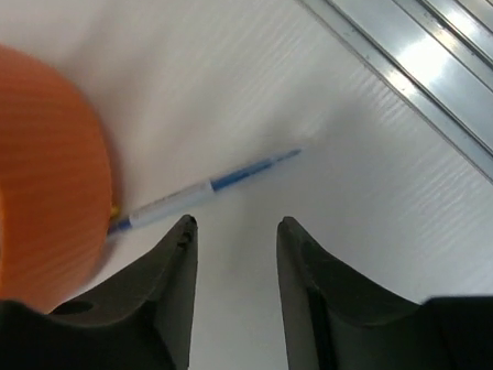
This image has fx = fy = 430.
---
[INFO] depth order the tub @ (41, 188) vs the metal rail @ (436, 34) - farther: the metal rail
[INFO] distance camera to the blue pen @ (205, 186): 22.4 cm
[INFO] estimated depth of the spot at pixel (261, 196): 21.9 cm
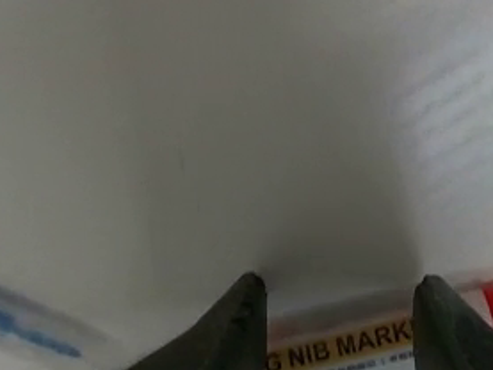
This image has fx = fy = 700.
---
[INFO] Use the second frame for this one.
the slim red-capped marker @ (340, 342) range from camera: 15.6 cm
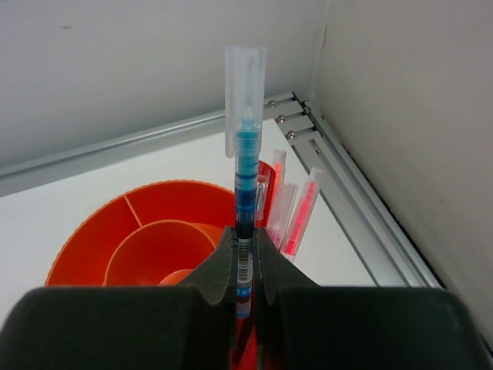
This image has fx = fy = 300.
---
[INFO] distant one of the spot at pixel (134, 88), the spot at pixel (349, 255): the spot at pixel (134, 88)
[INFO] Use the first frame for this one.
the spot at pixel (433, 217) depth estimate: 20.3 cm
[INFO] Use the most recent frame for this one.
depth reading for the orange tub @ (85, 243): 20.0 cm
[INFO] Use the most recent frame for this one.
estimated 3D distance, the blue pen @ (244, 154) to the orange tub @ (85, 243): 14.4 cm
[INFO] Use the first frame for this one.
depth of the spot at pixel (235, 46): 21.1 cm
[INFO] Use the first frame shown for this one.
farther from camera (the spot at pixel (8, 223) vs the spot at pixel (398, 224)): the spot at pixel (398, 224)
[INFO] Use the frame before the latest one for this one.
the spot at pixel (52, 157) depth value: 13.7 cm
